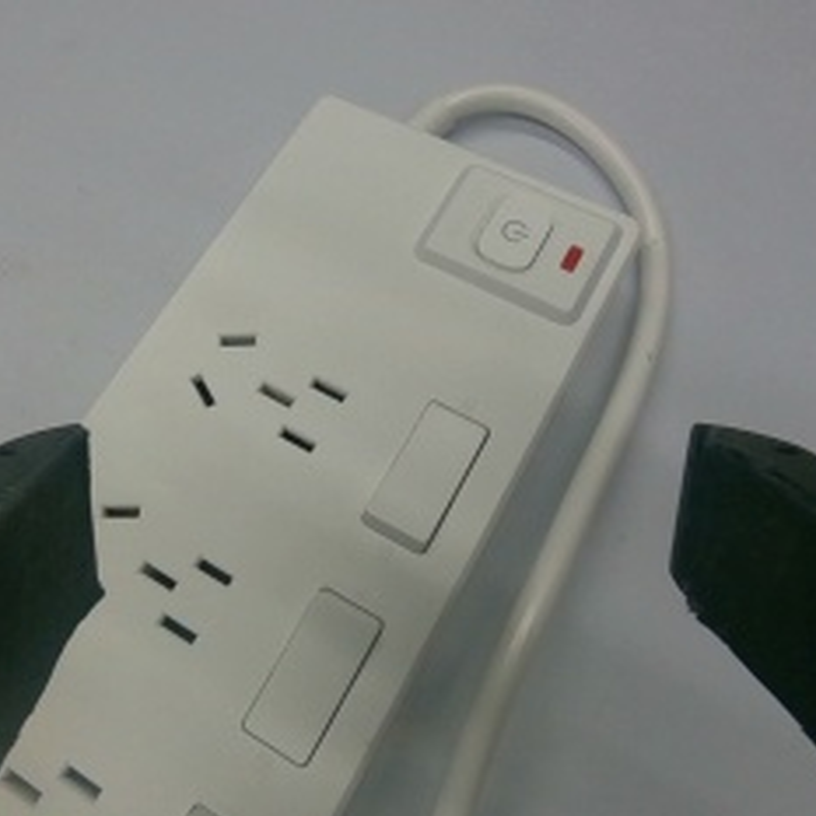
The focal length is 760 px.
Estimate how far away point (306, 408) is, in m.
0.159
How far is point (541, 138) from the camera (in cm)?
20.7
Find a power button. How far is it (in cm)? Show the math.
Position in the image: (520, 225)
Edges: (491, 218), (540, 245)
Apparent size = sqrt((540 - 491)^2 + (245 - 218)^2) = 56 px
Real size: about 1.2 cm
Distance from the camera = focal length * real size / apparent size = 760 * 1.2 / 56 = 16.3 cm
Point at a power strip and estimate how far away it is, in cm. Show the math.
Position in the image: (316, 418)
Edges: (93, 416), (446, 604)
Apparent size = sqrt((446 - 93)^2 + (604 - 416)^2) = 400 px
Real size: about 8.2 cm
Distance from the camera = focal length * real size / apparent size = 760 * 8.2 / 400 = 15.6 cm
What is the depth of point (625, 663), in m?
0.159
